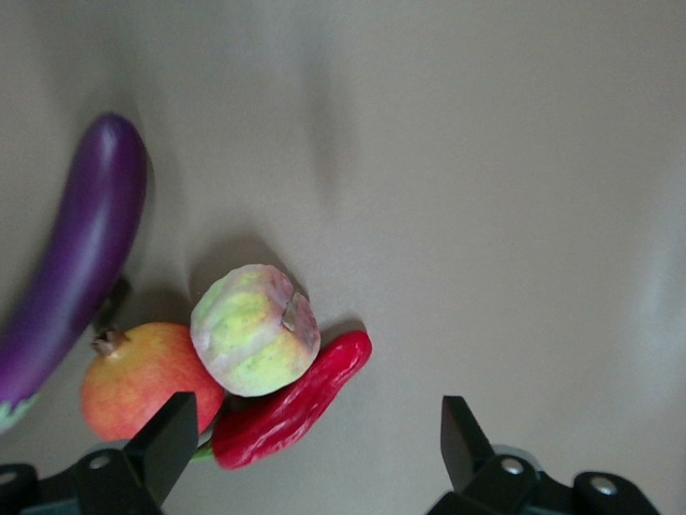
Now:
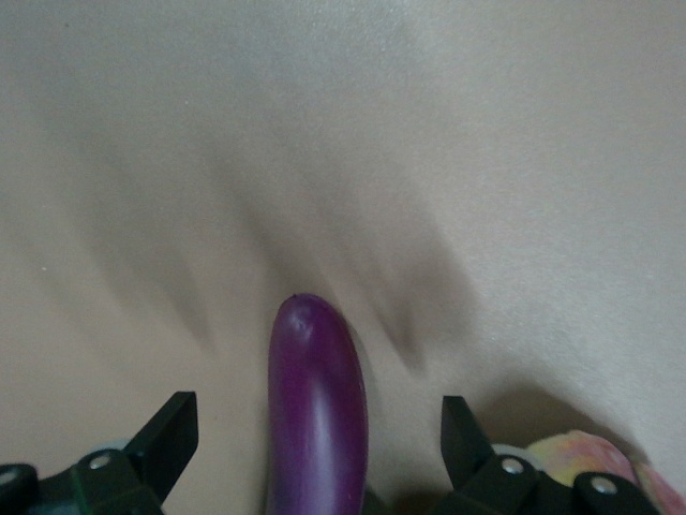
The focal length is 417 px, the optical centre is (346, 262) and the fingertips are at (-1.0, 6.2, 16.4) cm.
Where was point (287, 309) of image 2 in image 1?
[101, 122]
